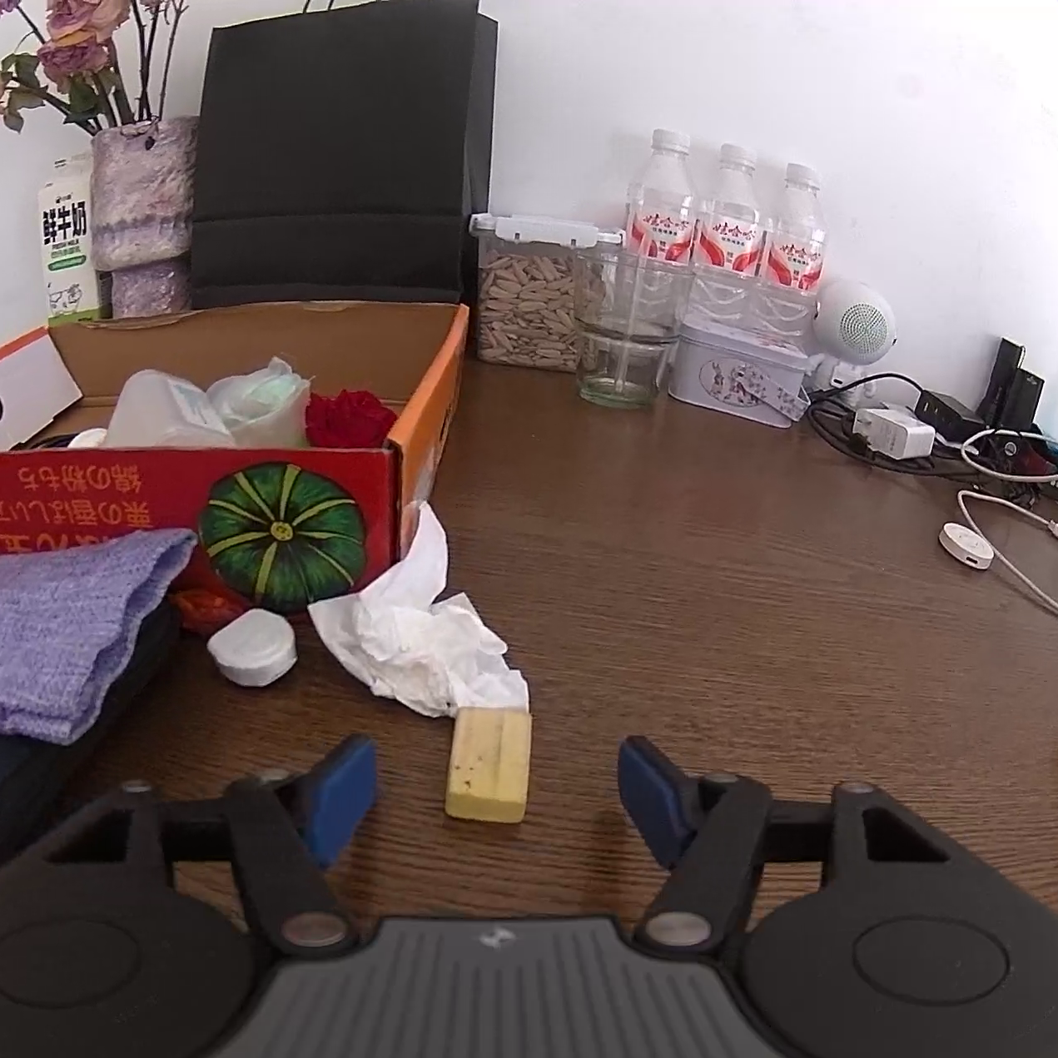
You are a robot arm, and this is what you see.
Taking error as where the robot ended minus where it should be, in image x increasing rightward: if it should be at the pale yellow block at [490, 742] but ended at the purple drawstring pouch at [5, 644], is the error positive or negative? negative
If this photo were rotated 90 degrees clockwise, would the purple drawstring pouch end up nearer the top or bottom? top
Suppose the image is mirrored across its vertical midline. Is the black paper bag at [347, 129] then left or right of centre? right
